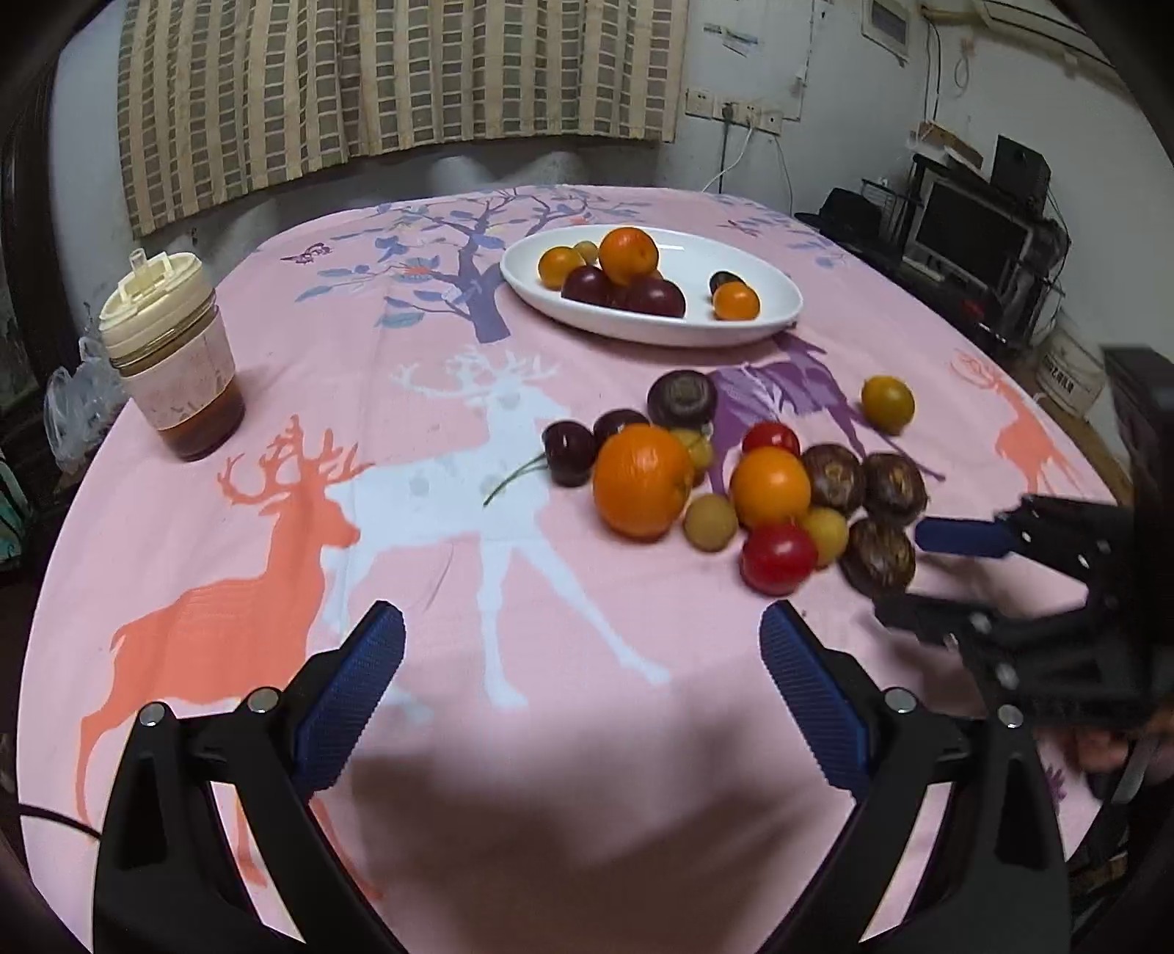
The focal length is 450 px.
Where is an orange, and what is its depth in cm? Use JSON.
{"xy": [642, 481], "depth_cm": 17.1}
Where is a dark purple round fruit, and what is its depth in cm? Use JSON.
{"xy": [569, 445], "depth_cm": 20.3}
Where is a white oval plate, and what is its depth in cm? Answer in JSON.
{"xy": [690, 260], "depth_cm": 41.7}
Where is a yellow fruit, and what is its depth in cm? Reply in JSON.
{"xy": [886, 398], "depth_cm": 24.5}
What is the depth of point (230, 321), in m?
0.324
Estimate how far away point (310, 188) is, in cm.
78.1
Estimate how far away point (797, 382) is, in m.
0.287
